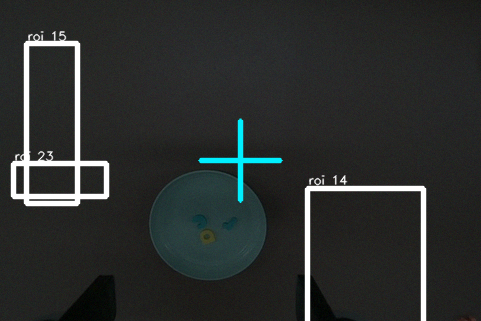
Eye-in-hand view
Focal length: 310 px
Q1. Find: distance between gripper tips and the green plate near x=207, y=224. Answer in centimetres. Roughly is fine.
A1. 38 cm

